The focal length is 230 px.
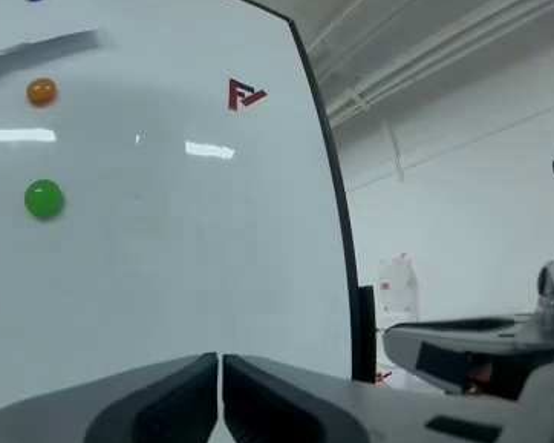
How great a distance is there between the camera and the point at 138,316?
0.499 feet

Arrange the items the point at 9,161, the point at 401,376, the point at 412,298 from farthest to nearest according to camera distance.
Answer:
the point at 412,298, the point at 401,376, the point at 9,161

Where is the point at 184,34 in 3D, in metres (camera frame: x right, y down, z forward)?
(-0.117, -0.273, 0.268)

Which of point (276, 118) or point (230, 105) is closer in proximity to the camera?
point (230, 105)

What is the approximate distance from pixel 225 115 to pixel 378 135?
2.754 m

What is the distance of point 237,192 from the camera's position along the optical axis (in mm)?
241

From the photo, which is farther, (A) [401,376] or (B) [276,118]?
(A) [401,376]

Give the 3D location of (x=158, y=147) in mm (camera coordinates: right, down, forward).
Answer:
(-112, -75, 201)

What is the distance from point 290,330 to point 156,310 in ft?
0.460

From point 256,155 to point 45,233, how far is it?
23.1 cm

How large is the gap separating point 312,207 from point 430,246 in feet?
7.383

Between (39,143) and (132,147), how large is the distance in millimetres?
89

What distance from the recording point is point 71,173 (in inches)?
5.76

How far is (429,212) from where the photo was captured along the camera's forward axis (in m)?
2.123

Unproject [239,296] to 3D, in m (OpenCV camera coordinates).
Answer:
(-0.034, 0.071, 0.210)

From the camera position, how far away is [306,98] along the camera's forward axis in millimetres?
378

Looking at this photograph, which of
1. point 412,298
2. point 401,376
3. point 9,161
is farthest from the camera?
point 412,298

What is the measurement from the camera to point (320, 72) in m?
2.627

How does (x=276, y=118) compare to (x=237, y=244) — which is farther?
(x=276, y=118)

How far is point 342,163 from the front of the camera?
9.587 ft

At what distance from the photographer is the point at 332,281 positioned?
0.290 m

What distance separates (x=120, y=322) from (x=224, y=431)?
143 mm

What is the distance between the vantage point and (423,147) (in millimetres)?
2227
